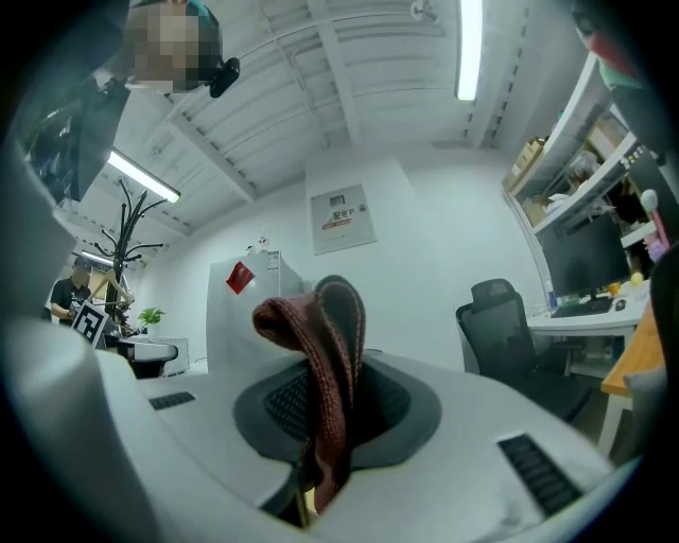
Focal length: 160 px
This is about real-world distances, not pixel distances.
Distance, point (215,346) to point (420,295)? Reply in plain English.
From point (215,346) to point (420,295) it is 50.3 in.
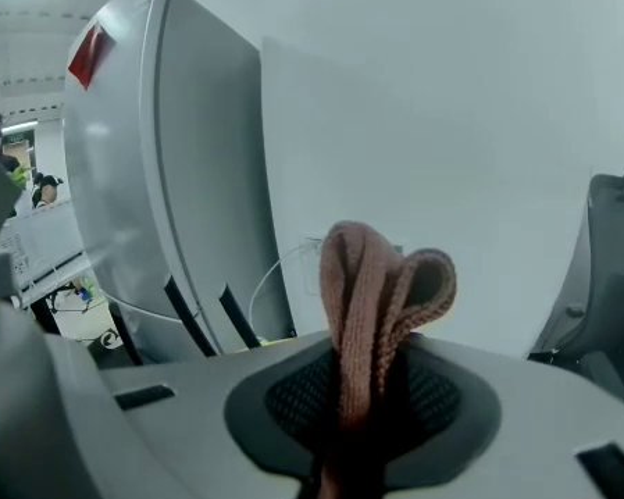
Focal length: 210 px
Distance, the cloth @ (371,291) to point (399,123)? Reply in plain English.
From the cloth @ (371,291) to point (399,123) it is 18.4 in.
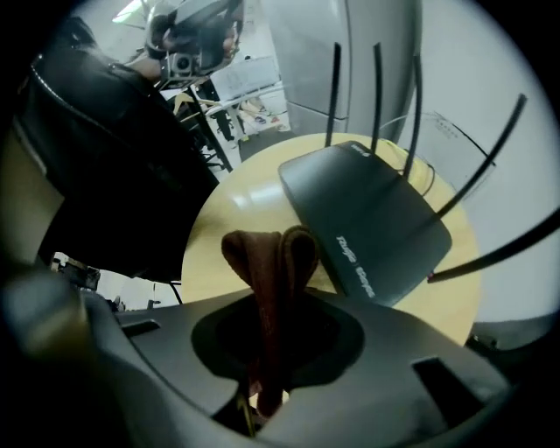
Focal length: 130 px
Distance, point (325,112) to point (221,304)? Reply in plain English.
From point (325,112) to point (221,304) it is 28.2 in.
